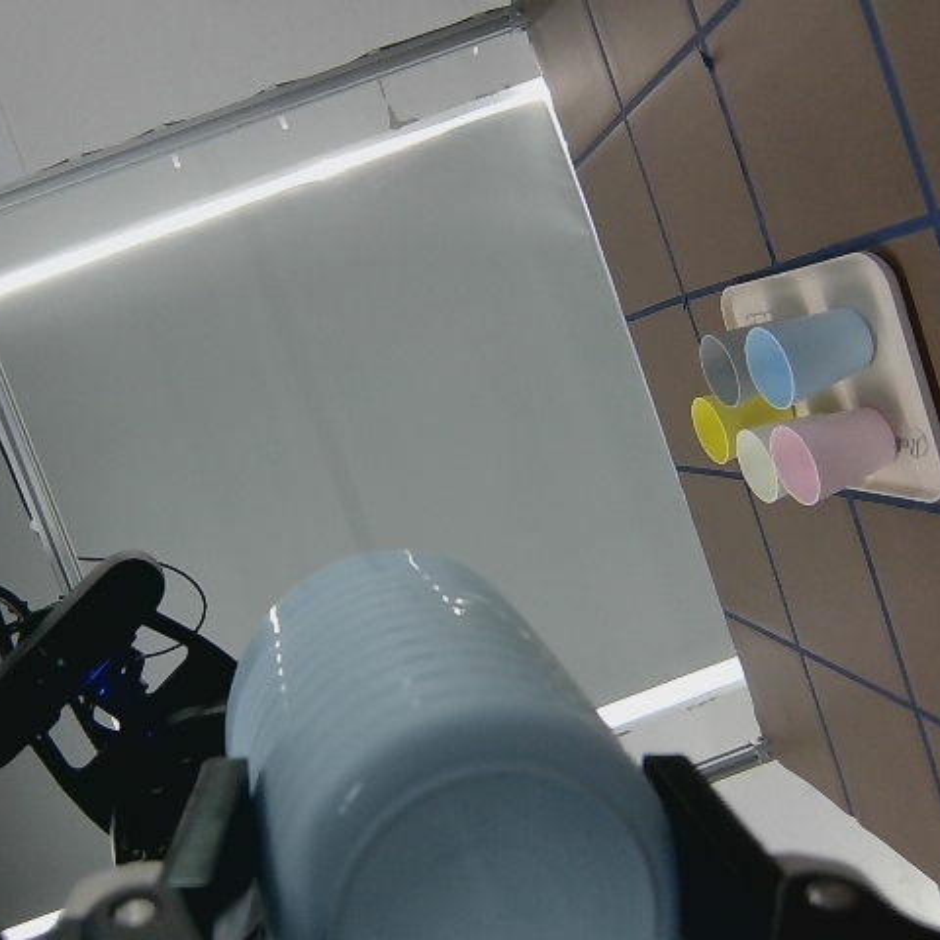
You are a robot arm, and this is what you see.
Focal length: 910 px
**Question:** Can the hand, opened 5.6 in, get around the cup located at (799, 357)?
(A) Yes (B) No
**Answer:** (A)

